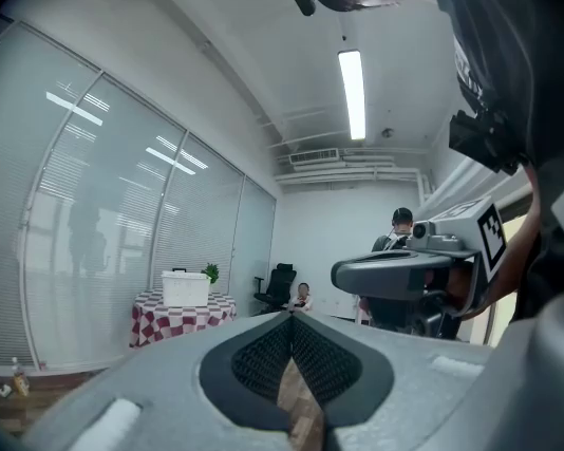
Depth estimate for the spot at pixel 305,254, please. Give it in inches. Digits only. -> 121.3
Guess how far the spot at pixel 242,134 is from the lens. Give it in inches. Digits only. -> 95.0
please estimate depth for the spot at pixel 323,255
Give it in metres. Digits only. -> 2.950
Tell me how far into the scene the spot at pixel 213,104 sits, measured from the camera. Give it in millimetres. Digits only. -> 1842
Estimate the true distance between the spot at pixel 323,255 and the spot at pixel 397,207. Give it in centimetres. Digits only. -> 174.4
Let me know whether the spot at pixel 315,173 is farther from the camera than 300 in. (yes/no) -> no
